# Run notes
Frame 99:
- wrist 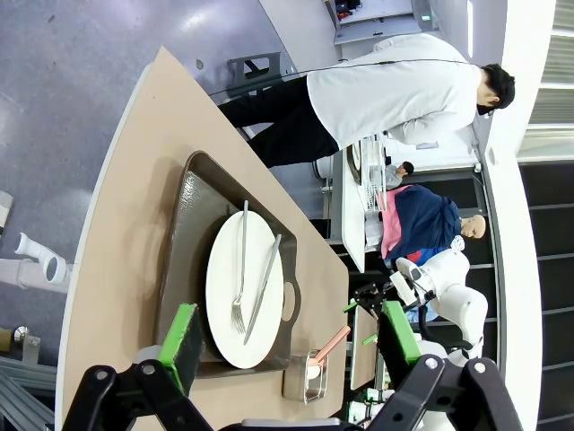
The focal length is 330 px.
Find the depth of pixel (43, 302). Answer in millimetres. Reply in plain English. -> Around 875 millimetres.
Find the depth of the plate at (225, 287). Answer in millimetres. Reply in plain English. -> I'd say 468 millimetres.
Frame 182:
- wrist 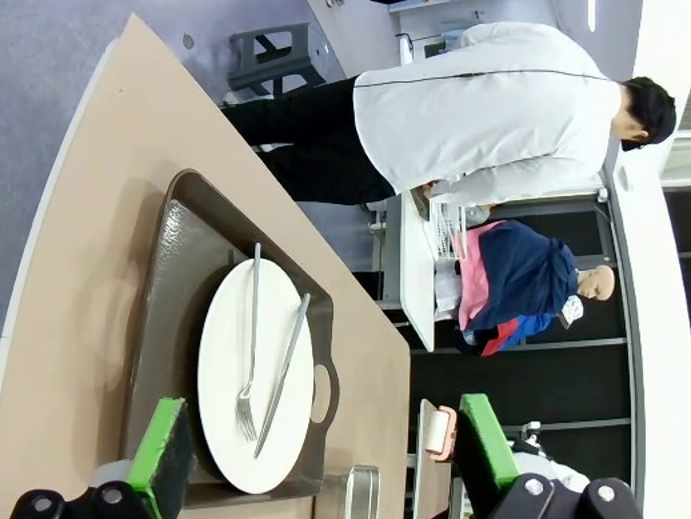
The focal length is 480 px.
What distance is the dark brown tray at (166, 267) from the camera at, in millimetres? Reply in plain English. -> Somewhere near 400 millimetres.
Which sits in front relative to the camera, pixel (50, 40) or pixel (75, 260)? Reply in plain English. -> It's pixel (75, 260).
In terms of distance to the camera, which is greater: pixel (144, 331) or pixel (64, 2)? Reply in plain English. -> Pixel (64, 2) is the farther one.
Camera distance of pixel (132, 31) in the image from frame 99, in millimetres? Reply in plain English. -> It's 1306 millimetres away.
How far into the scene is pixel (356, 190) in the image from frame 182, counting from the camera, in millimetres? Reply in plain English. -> Pixel (356, 190) in the image from frame 182 sits about 1374 millimetres away.
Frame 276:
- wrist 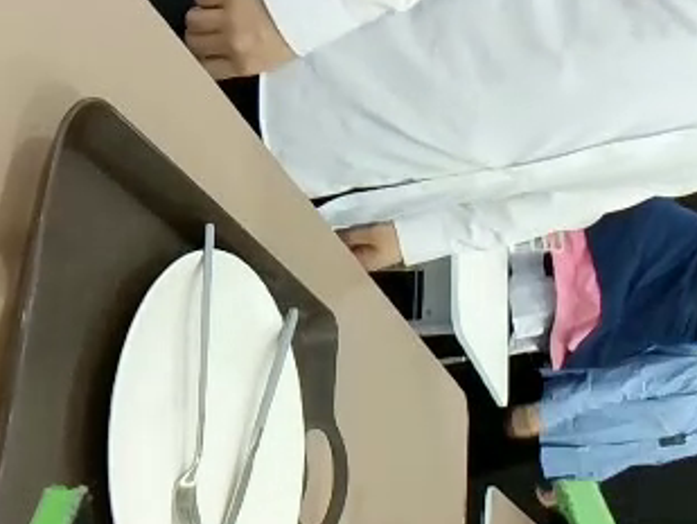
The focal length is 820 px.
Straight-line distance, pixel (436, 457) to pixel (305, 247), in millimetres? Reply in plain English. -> Around 505 millimetres.
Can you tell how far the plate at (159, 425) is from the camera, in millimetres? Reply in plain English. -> It's about 463 millimetres away.
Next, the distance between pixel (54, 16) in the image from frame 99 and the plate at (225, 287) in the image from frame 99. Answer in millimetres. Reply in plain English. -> Around 1301 millimetres, point to point.
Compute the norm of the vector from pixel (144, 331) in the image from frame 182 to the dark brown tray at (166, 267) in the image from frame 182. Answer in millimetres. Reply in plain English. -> About 63 millimetres, straight-line.
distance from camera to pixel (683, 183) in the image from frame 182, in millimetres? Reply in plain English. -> Maybe 4494 millimetres.
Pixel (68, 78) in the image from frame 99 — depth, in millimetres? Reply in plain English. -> It's roughly 994 millimetres from the lens.
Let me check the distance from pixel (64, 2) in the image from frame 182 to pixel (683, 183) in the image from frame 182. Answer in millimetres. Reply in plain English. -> It comes to 5738 millimetres.
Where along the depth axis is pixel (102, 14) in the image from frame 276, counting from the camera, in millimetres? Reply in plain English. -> I'd say 458 millimetres.
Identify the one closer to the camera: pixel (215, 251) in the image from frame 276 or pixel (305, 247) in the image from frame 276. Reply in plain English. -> pixel (215, 251) in the image from frame 276
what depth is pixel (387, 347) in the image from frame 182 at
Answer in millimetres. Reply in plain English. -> Looks like 1103 millimetres.
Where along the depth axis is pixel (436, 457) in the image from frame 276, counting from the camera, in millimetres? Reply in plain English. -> Roughly 1116 millimetres from the viewpoint.
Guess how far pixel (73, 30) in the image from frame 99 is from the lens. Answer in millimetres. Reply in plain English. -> Looks like 976 millimetres.
